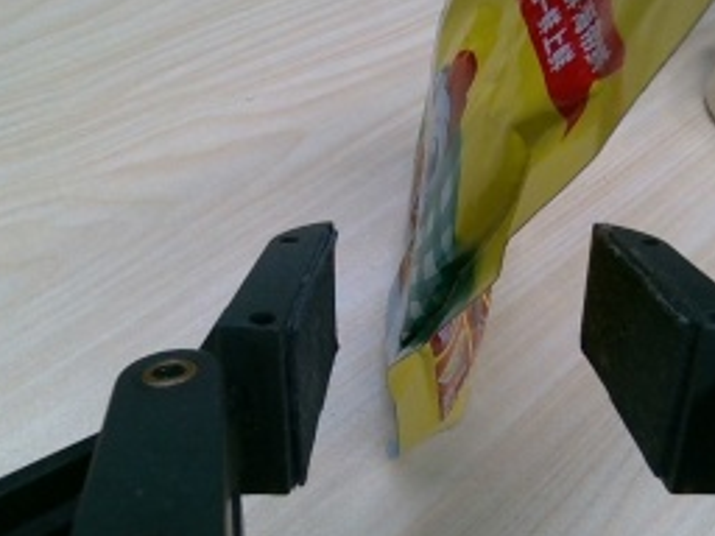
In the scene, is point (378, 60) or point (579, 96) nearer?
point (579, 96)

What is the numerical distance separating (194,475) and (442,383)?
0.292ft

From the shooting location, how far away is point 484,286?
0.09 m

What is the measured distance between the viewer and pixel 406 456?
0.532ft

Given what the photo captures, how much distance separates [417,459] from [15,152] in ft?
0.57

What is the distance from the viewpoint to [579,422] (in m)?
0.17

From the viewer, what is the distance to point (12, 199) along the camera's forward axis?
20.9 centimetres

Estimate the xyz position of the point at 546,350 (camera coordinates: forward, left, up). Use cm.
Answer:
(18.4, -5.9, -2.6)

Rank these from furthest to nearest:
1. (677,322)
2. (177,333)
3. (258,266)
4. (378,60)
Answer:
(378,60)
(177,333)
(258,266)
(677,322)

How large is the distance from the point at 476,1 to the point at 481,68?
0.58 inches

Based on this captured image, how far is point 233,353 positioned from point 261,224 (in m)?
0.13

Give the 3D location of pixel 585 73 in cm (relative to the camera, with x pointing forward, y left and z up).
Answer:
(6.7, -2.6, 2.2)

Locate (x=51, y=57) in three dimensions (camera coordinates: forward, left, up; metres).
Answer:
(0.256, 0.121, 0.084)

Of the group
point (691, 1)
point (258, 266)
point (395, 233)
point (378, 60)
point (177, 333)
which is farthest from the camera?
point (378, 60)

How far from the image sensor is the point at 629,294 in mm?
88

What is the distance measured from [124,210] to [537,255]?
0.459 ft

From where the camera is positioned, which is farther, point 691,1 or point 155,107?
point 155,107

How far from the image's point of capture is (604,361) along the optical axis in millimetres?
98

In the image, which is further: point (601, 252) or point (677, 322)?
point (601, 252)

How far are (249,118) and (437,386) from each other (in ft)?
0.48

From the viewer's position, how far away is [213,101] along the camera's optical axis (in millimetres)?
245

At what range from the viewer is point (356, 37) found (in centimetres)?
27.9

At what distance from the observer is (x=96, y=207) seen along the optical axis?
0.686 feet
